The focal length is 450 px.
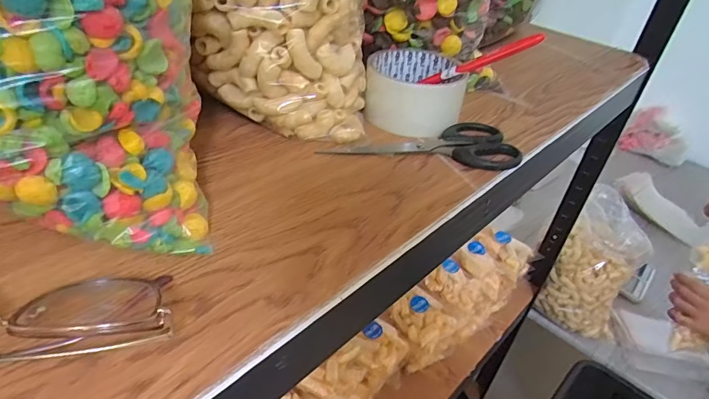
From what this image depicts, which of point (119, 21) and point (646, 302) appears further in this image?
point (646, 302)

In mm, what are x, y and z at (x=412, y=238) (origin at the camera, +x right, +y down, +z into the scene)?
(34, 23, 271)

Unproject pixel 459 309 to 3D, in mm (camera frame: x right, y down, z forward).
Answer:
(155, 163, 677)

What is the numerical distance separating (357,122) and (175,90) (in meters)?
0.15

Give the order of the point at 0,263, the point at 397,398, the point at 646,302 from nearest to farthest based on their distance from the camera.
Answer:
the point at 0,263
the point at 397,398
the point at 646,302

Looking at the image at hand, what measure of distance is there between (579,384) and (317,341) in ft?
2.63

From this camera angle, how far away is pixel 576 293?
830 millimetres

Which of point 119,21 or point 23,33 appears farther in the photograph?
point 119,21

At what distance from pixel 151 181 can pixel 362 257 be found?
116mm

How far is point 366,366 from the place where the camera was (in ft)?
2.04

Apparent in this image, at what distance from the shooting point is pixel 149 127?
0.23 m

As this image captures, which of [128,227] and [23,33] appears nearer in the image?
[23,33]

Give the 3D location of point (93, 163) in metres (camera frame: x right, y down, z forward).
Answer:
(-0.120, -0.017, 0.207)

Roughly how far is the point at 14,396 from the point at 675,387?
38.76 inches

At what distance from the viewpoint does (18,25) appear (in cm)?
17.4

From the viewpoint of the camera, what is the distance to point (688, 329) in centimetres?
73.4

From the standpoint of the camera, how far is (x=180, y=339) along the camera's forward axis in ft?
0.65

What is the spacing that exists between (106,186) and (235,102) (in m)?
0.15

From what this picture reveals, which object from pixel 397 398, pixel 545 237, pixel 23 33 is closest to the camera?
pixel 23 33

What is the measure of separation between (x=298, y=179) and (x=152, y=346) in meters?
0.14

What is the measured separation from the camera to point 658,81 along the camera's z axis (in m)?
1.34

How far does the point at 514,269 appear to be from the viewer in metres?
0.77

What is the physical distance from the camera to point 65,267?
0.22 metres
